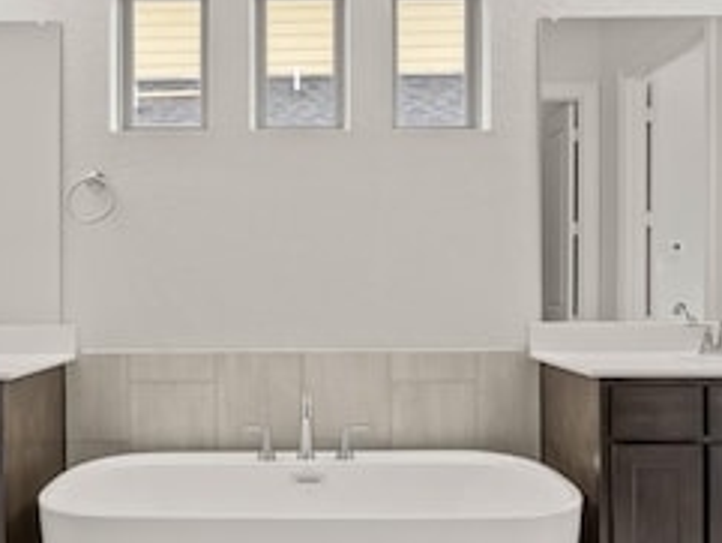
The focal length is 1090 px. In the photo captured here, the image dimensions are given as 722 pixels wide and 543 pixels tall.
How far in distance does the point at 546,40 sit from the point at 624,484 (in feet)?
4.44

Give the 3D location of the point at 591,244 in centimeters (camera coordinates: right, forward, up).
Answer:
(68, 329, 8)

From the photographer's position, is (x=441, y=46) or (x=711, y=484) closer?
(x=711, y=484)

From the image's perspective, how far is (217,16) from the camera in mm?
3271

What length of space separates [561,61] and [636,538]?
142 cm

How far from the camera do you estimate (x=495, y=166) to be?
331cm

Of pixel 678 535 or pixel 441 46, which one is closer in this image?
pixel 678 535

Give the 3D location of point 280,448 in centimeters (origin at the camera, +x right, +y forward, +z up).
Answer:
(-24, 322, -52)

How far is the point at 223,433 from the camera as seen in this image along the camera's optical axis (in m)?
3.23

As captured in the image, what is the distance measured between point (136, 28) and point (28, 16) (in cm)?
32

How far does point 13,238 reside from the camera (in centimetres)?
323

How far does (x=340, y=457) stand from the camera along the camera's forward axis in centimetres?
308

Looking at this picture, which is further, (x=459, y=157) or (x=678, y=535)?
(x=459, y=157)

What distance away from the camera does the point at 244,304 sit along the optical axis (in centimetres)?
327

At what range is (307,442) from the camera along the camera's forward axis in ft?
10.0

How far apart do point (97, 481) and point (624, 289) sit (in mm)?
1627

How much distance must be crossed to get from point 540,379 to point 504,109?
2.66 ft

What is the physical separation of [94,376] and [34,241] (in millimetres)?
444

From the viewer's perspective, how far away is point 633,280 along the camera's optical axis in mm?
3302

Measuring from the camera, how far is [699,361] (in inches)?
114

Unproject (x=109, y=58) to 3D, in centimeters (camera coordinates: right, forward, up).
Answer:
(-76, 326, 64)
